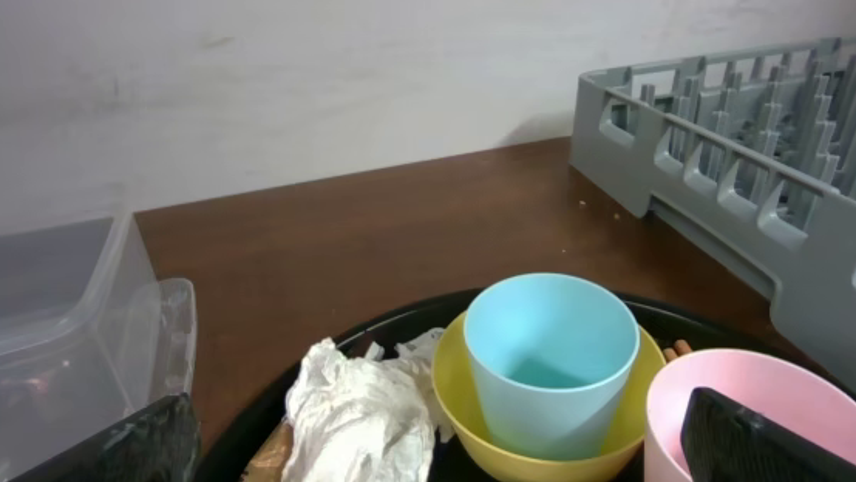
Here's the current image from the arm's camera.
Scanning sideways across the image, starting from which edge, right or left, would the large round black tray near (668,323) turn up later?
left

Cropping away the half of the image with the pink cup near (757,379), which half would be kept, left or right?
left

Does a rightward nudge carry the large round black tray near (668,323) away from the centre or toward the centre of the image?
away from the centre

